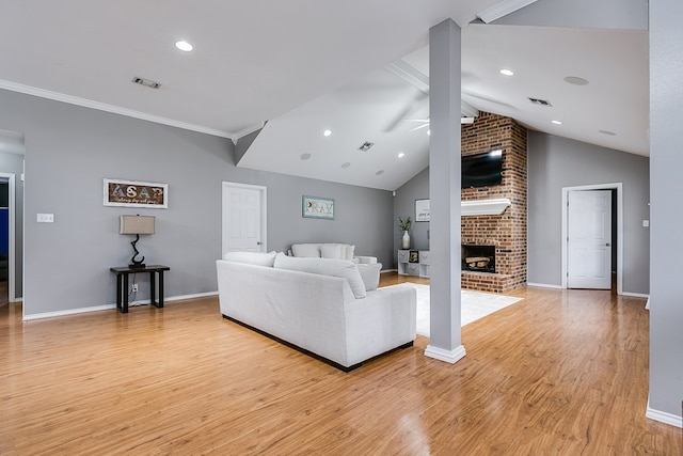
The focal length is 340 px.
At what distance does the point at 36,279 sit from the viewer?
4359 millimetres

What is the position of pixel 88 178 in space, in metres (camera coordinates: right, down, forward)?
(-3.52, -0.68, 4.73)

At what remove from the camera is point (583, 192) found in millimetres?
6402

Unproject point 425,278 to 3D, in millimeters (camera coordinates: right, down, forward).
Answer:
(2023, 1211, 8234)

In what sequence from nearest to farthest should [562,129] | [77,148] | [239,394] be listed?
[239,394]
[77,148]
[562,129]

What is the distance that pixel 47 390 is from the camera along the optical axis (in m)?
2.39

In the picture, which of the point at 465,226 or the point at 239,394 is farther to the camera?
the point at 465,226

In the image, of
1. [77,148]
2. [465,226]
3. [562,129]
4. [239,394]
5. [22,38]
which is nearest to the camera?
[239,394]

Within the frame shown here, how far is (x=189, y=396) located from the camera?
229 centimetres

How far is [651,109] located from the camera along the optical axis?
77.5 inches

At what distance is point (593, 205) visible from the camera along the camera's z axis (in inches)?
249

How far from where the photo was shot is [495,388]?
7.88 feet

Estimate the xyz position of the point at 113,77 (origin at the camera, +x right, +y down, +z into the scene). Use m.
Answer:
(-2.63, -1.74, 3.93)

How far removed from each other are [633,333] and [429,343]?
2395 millimetres

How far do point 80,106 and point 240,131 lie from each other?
7.34 feet

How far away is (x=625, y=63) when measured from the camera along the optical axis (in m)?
2.73

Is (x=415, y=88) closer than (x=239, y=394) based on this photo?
No

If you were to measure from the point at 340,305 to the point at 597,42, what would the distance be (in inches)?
108

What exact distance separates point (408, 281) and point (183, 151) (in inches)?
203

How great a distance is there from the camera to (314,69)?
3.78 metres

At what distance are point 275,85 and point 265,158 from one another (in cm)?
226

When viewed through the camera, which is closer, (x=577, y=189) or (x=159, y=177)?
(x=159, y=177)

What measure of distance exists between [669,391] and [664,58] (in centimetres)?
187
